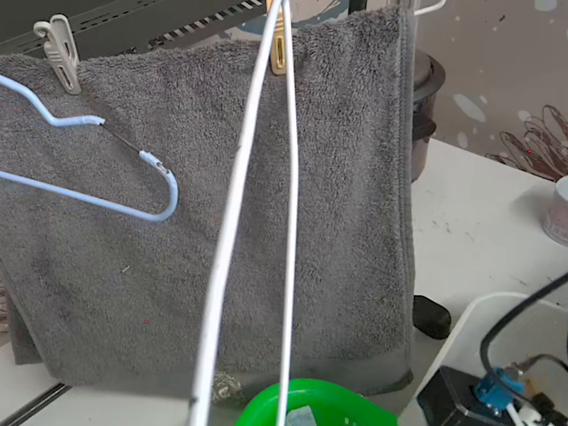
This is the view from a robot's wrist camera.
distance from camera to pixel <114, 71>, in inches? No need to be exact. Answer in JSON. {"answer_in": 13}
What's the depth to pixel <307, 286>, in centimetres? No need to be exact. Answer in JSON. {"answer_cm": 46}
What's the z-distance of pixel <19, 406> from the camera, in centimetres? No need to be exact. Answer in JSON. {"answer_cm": 53}
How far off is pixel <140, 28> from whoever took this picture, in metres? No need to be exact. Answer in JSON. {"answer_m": 0.45}
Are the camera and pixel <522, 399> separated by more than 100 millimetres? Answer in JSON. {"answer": true}
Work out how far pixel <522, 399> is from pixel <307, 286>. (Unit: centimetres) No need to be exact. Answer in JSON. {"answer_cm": 19}
